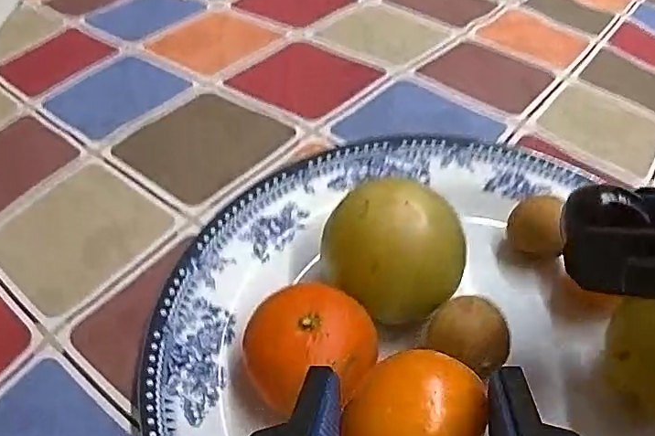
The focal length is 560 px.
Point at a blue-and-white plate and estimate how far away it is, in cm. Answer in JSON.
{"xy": [200, 314], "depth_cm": 17.4}
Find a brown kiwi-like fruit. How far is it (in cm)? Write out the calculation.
Location: (468, 335)
Endpoints: (432, 313), (510, 350)
Span in the image = sqrt((510 - 432)^2 + (350 - 313)^2) = 86 px
Physical span ≈ 2.7 cm
Depth = focal length * physical span / span in the image = 560 * 2.7 / 86 = 17.6 cm
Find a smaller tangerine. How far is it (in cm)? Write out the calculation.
Location: (310, 347)
Endpoints: (243, 367), (370, 316)
Span in the image = sqrt((370 - 243)^2 + (367 - 316)^2) = 137 px
Physical span ≈ 4.0 cm
Depth = focal length * physical span / span in the image = 560 * 4.0 / 137 = 16.4 cm
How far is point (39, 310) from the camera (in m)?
0.176
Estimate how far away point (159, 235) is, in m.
0.209
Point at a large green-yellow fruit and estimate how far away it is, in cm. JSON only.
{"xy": [395, 250], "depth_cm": 17.0}
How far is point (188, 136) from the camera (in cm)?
25.2
